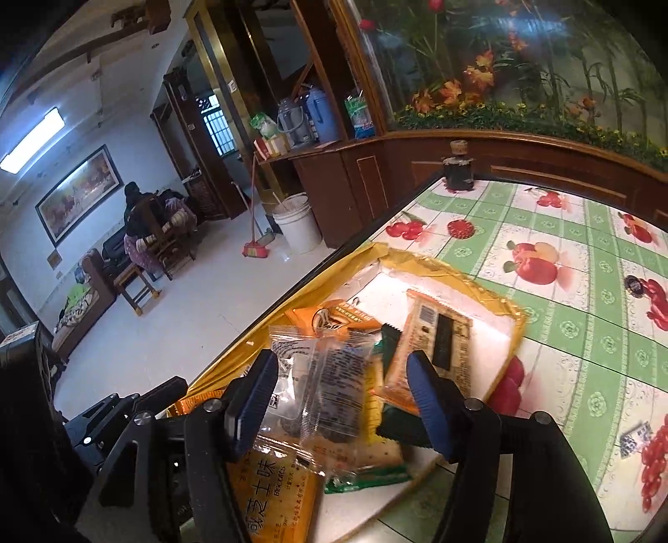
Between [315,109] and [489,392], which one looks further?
[315,109]

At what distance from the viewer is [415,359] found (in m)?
0.104

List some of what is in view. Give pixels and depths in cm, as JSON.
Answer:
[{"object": "large yellow packet", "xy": [272, 493], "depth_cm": 13.1}, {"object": "orange biscuit packet", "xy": [434, 347], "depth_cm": 16.6}, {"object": "dark jar", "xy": [458, 169], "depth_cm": 40.8}]

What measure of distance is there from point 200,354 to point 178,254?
192.8cm

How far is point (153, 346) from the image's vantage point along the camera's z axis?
1689mm

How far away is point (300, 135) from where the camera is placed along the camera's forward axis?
138.3 centimetres

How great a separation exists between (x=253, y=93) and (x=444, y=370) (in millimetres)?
2195

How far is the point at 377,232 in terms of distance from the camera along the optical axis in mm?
363

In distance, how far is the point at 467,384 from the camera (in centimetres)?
14.6

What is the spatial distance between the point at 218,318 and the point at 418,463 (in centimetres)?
181.2

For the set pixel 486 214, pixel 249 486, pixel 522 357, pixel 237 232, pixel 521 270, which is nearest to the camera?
pixel 249 486

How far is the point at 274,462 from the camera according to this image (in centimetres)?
14.7

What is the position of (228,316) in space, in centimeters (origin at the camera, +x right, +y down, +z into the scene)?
(-78.4, 19.7, 167.3)

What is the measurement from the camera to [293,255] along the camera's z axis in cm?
199.5

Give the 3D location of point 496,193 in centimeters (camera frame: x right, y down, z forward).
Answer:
(28.8, -17.6, 39.0)

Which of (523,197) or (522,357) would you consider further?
(523,197)

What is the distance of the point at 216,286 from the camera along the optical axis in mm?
2047

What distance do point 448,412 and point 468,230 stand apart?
31.2 centimetres
